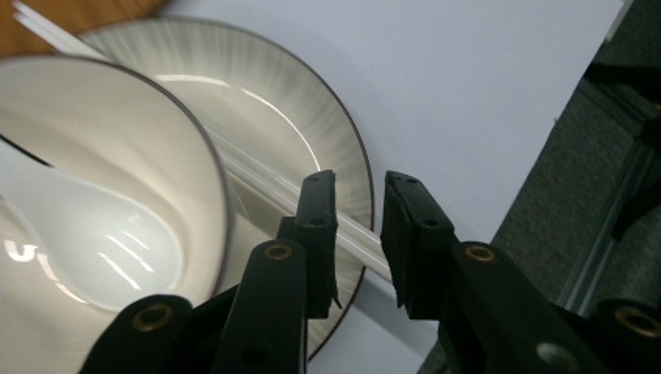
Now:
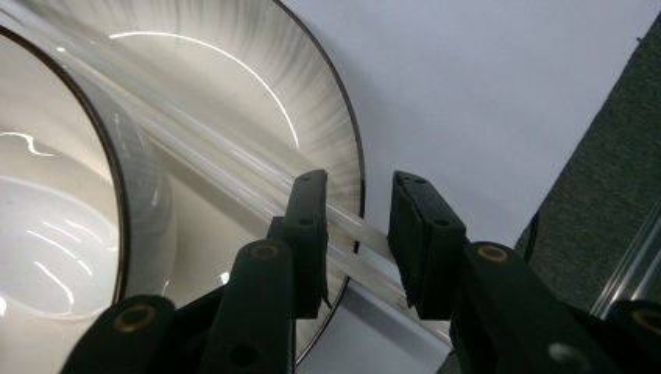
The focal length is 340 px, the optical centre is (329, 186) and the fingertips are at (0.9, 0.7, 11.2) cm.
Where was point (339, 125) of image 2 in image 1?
[355, 163]
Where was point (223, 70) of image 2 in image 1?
[260, 116]
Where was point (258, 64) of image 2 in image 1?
[290, 111]
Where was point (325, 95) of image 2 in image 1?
[345, 139]
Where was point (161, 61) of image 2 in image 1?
[209, 102]
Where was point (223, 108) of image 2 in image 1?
[259, 143]
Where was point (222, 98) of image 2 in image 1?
[258, 136]
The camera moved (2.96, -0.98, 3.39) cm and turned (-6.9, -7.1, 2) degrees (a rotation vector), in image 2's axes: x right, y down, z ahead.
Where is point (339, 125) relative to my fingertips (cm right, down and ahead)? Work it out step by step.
In image 1: (355, 163)
Lens distortion: small
Without the rotation = (355, 163) rotated by (6.9, 7.1, -2) degrees = (397, 119)
Disparity in x = 397 - 339 = 58 px
Pixels from centre = 397 - 329 = 68 px
Depth = (focal length · move right - pixels from centre · move ahead) / disparity = (340 · 2.96 - 68 · 3.39) / 58 = (1006.4 - 230.52) / 58 = 775.88 / 58 = 13.4 cm
Right of the camera = (x - centre x) · depth / focal length = (339 - 329) · 13.4 / 340 = 0.4 cm
Down from the camera = (y - centre y) · depth / focal length = (125 - 186) · 13.4 / 340 = -2.4 cm
Offset = (right, down, depth) - fingertips = (0.4, -2.4, 13.4) - (0.9, 0.7, 11.2) = (-0.5, -3.1, 2.2) cm
Between the fingers? no
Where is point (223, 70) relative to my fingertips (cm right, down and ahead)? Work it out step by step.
In image 1: (260, 116)
Lens distortion: small
Without the rotation = (260, 116) rotated by (6.9, 7.1, -2) degrees = (298, 75)
Disparity in x = 298 - 223 = 75 px
Pixels from centre = 298 - 329 = -31 px
Depth = (focal length · move right - pixels from centre · move ahead) / disparity = (340 · 2.96 - (-31) · 3.39) / 75 = (1006.4 - (-105.09)) / 75 = 1111.49 / 75 = 14.8 cm
Right of the camera = (x - centre x) · depth / focal length = (223 - 329) · 14.8 / 340 = -4.6 cm
Down from the camera = (y - centre y) · depth / focal length = (70 - 186) · 14.8 / 340 = -5.0 cm
Offset = (right, down, depth) - fingertips = (-4.6, -5.0, 14.8) - (0.9, 0.7, 11.2) = (-5.5, -5.7, 3.6) cm
Between the fingers? no
